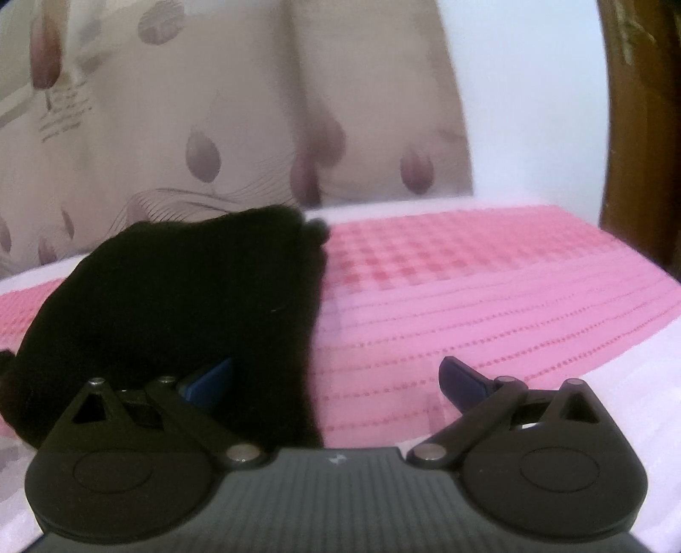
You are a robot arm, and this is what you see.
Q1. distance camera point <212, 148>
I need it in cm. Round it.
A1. The estimated depth of point <212, 148> from the camera is 40 cm.

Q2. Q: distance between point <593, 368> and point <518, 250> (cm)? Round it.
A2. Point <593, 368> and point <518, 250> sit about 17 cm from each other.

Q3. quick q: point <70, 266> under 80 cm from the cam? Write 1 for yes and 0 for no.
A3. 1

